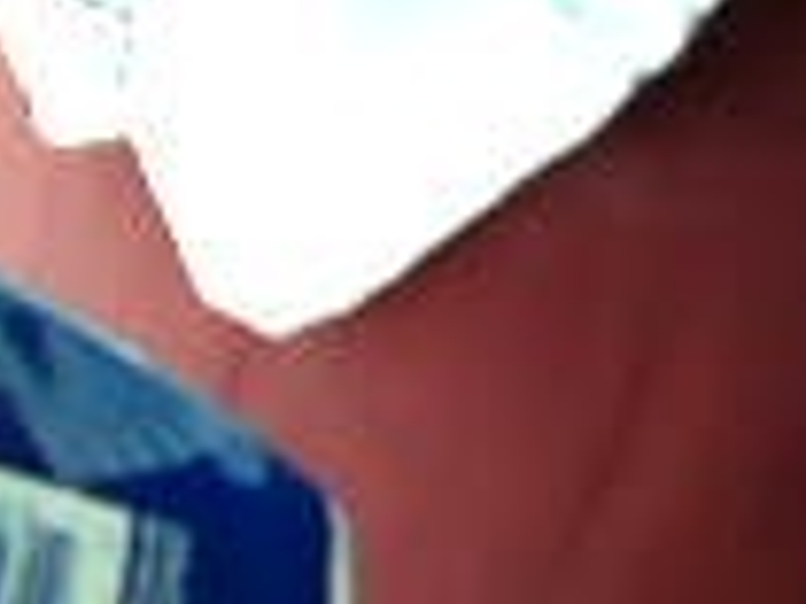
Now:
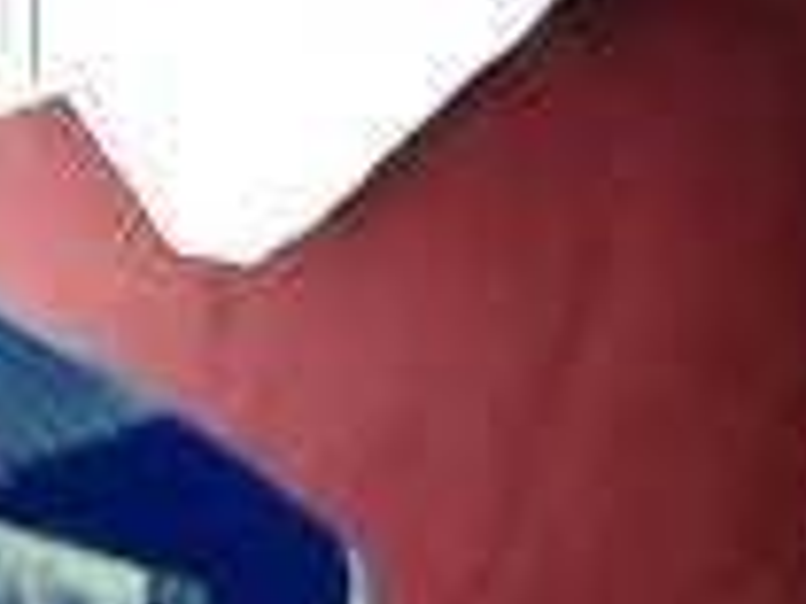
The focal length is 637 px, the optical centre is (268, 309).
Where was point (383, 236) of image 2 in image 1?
[422, 326]
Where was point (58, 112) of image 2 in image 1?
[121, 154]
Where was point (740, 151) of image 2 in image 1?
[799, 253]
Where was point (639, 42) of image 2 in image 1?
[706, 141]
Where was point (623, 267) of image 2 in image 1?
[672, 373]
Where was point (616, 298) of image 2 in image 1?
[661, 407]
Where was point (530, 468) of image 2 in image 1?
[543, 597]
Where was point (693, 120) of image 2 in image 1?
[754, 220]
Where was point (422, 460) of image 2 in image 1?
[424, 579]
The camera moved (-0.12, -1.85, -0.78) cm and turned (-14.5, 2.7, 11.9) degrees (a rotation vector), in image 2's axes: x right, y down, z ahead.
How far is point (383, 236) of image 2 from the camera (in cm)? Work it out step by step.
Same point in image 1: (422, 326)
Lens distortion: small
Corrected for the turn = (422, 326) rotated by (14.5, -2.7, -11.9) degrees = (378, 134)
Shift in y = 134 - 236 = -102 px
Pixels from centre = 134 - 309 = -175 px
Depth = (focal length × move down - pixels from centre × move ahead) / shift = (637 × (-1.85) - (-175) × (-0.78)) / (-102) = (-1178.45 - 136.5) / (-102) = -1314.95 / (-102) = 12.9 cm
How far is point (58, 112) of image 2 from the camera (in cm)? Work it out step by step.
Same point in image 1: (121, 154)
Lens distortion: too large to triangulate
Depth by eye ≈ 18.3 cm
